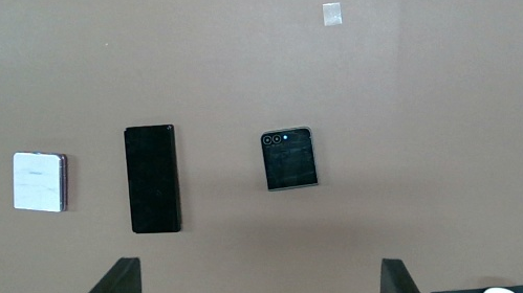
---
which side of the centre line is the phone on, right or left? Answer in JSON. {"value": "left"}
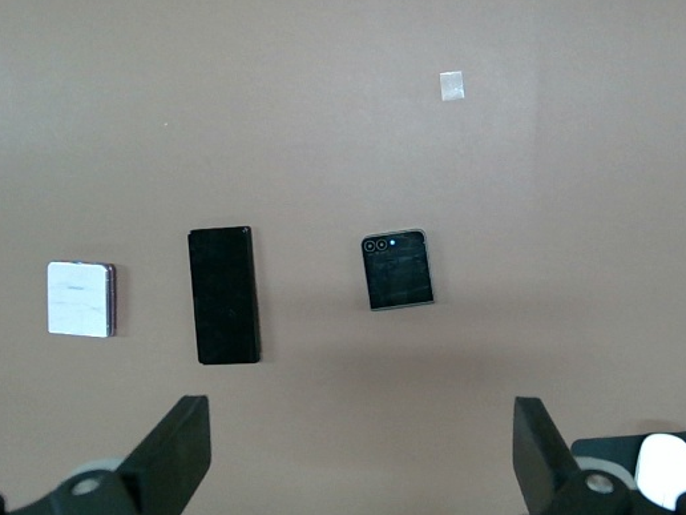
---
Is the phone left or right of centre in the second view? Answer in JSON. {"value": "left"}
